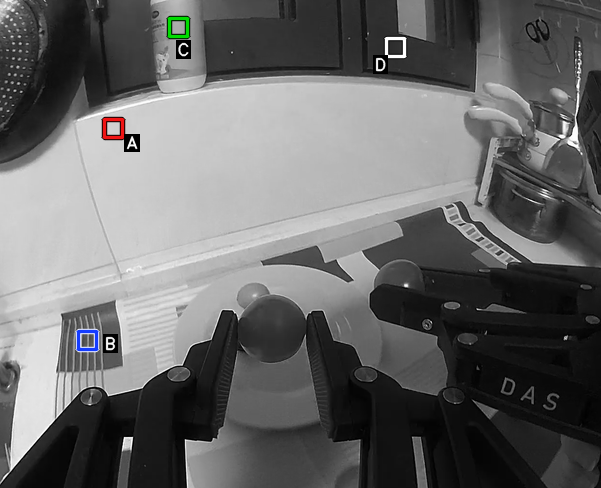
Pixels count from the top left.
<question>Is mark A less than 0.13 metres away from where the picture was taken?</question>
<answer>Nope</answer>
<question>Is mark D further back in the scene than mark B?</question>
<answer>Yep</answer>
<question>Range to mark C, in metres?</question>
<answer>Approximately 0.228 metres</answer>
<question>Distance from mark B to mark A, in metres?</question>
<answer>Approximately 0.252 metres</answer>
